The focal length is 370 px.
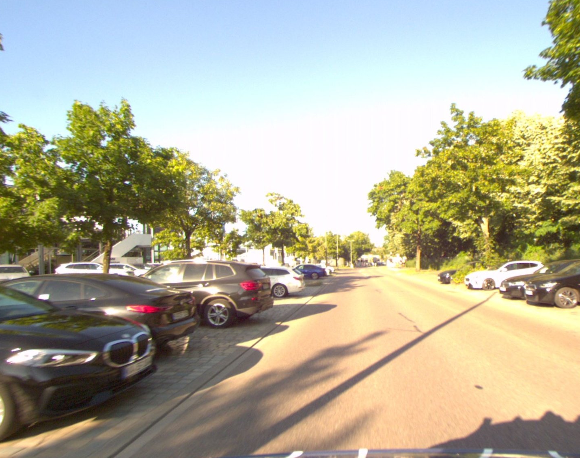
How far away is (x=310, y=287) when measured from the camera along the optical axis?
965 inches

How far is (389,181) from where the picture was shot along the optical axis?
43.5 metres

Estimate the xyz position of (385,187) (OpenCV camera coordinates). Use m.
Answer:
(11.73, -4.93, 43.32)

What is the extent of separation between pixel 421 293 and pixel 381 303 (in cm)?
504

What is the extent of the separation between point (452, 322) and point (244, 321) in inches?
211

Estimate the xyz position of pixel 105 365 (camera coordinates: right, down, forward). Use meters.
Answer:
(-1.77, 1.37, 4.01)

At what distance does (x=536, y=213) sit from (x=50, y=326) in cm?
2735

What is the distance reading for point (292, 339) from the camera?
8.21 meters

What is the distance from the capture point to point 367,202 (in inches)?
1983

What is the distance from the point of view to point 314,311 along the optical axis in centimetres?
1266

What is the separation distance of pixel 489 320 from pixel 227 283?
23.2 feet

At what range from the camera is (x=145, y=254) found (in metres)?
44.3

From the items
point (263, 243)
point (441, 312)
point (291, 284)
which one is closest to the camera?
point (441, 312)

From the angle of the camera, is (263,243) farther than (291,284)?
Yes

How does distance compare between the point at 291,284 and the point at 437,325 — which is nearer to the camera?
the point at 437,325

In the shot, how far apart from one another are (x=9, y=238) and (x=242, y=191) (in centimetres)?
1138

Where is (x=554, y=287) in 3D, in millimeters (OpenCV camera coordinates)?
(8203, 1747, 9980)

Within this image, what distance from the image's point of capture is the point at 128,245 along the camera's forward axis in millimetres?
40205

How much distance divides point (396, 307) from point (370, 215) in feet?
121

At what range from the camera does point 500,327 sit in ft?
26.7

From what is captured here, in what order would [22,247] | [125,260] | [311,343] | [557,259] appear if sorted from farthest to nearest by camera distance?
[125,260] → [557,259] → [22,247] → [311,343]

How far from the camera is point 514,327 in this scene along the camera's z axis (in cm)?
820

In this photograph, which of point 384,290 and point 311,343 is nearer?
point 311,343
